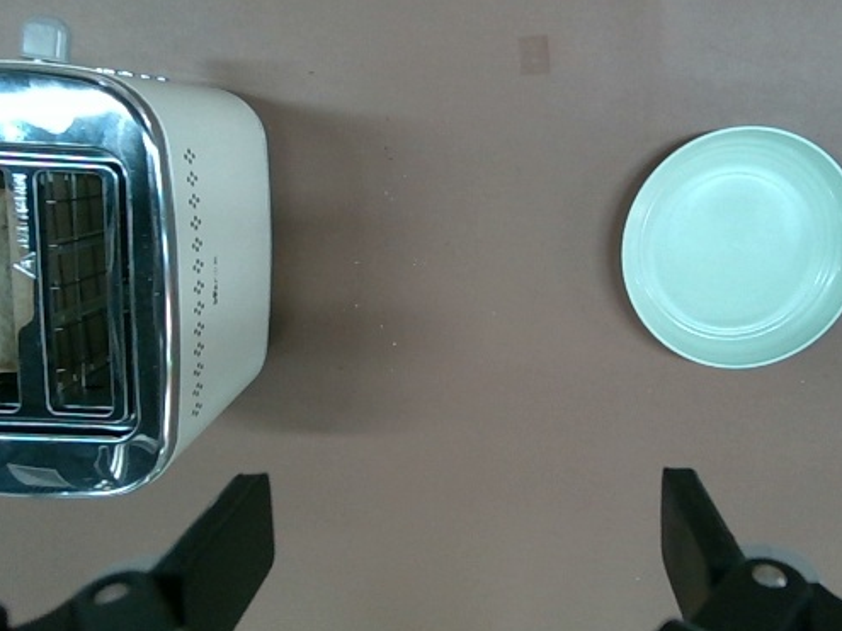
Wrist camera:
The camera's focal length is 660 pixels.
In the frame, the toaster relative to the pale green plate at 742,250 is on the left.
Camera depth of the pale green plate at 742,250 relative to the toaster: farther.
